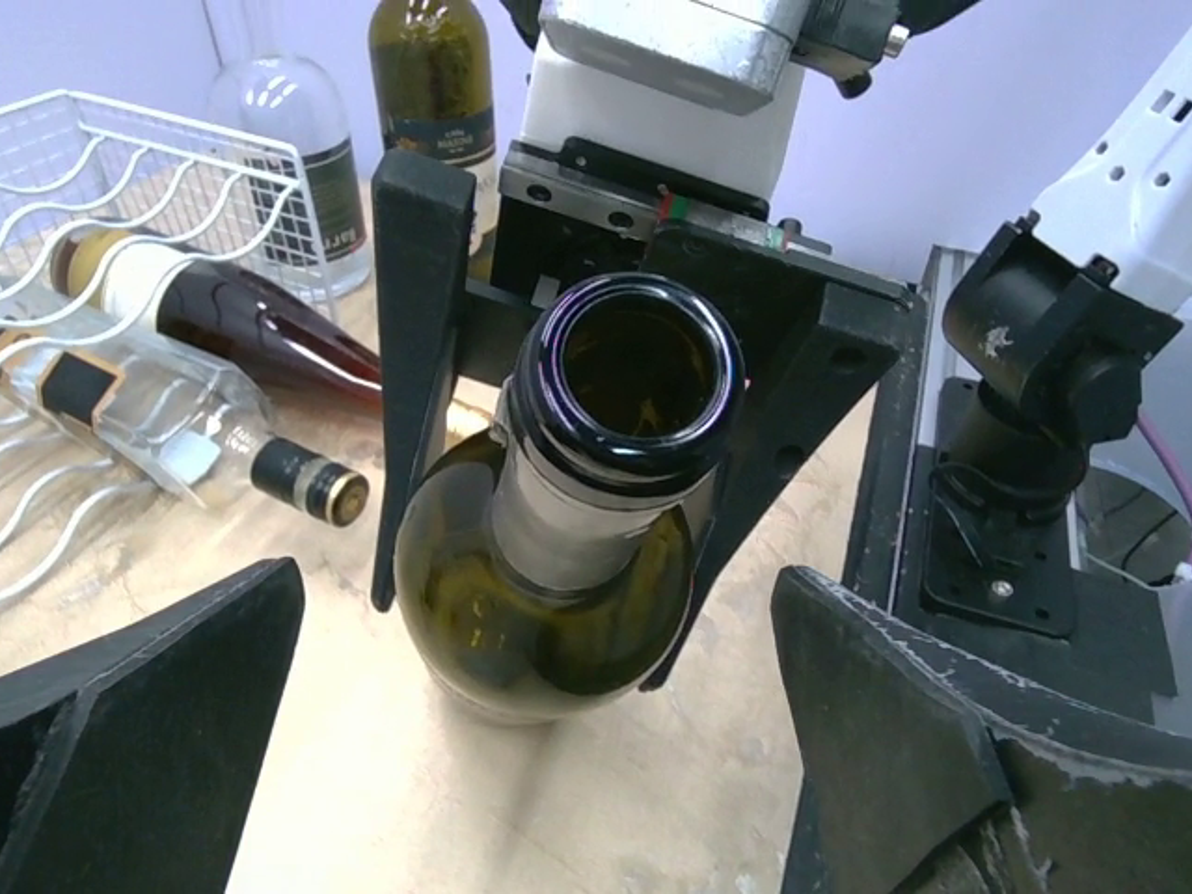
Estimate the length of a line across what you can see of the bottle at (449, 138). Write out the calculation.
Actual size ≈ 7.0 cm
Endpoints: (385, 143), (495, 135)
Apparent size = √((495 − 385)² + (143 − 135)²) = 110 px
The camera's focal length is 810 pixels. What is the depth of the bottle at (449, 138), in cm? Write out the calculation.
Depth = focal length × actual size / apparent size = 810 × 7.0 / 110 = 51.5 cm
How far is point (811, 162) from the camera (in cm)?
66.9
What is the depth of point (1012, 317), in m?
0.370
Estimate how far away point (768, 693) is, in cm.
36.8
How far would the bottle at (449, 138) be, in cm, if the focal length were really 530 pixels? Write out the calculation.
Depth = focal length × actual size / apparent size = 530 × 7.0 / 110 = 33.7 cm
